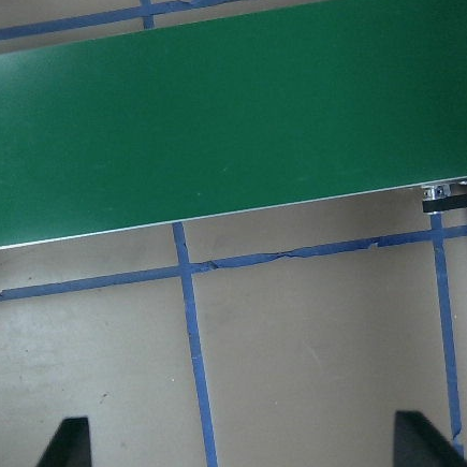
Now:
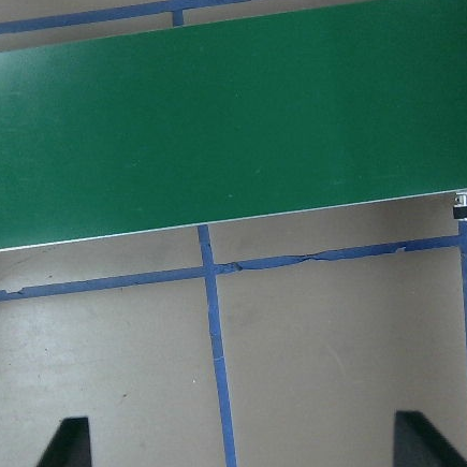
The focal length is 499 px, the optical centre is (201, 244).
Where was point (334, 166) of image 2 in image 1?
[300, 163]
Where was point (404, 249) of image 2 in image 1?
[377, 245]
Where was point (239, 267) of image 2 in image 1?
[215, 266]
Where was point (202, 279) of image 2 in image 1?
[178, 278]
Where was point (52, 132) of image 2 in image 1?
[24, 135]
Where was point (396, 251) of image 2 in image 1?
[369, 247]
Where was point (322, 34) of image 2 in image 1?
[284, 35]
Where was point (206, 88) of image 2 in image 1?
[173, 89]
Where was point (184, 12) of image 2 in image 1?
[154, 17]
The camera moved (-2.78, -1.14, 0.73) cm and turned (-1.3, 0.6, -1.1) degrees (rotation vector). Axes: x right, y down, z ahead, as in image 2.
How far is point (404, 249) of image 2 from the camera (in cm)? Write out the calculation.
Match in image 1: (377, 245)
Lens distortion: small
With the camera's turn undone = (377, 245) rotated by (1.3, -0.6, 1.1) degrees = (371, 237)
Shift in x = 371 - 404 = -33 px
Pixels from centre = 371 - 201 = 170 px
Depth = (focal length * move right - pixels from centre * move ahead) / shift = (499 * (-2.78) - 170 * 0.73) / (-33) = (-1387.22 - 124.1) / (-33) = -1511.32 / (-33) = 45.8 cm
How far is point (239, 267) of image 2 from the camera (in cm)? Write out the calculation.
Match in image 1: (215, 266)
Lens distortion: small
With the camera's turn undone = (215, 266) rotated by (1.3, -0.6, 1.1) degrees = (209, 255)
Shift in x = 209 - 239 = -30 px
Pixels from centre = 209 - 201 = 8 px
Depth = (focal length * move right - pixels from centre * move ahead) / shift = (499 * (-2.78) - 8 * 0.73) / (-30) = (-1387.22 - 5.84) / (-30) = -1393.06 / (-30) = 46.4 cm
